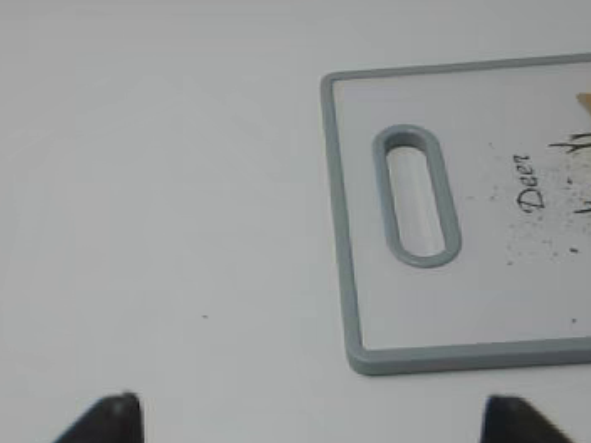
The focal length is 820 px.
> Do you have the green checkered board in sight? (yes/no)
no
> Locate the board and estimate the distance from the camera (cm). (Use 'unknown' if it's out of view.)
(x=492, y=348), 40 cm
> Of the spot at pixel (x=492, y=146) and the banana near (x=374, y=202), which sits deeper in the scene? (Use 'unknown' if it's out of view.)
unknown
